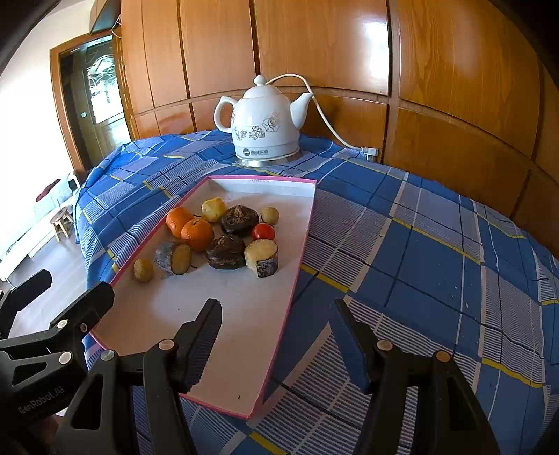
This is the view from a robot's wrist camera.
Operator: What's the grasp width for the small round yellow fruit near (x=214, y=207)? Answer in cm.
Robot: 3.4 cm
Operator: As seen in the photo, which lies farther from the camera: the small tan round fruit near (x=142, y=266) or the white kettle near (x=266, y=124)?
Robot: The white kettle
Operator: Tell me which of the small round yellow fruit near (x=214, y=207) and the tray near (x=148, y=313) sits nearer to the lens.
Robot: The tray
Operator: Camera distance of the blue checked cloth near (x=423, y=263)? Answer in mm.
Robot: 224 mm
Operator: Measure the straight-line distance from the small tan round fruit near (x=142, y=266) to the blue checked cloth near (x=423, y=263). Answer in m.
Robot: 0.337 m
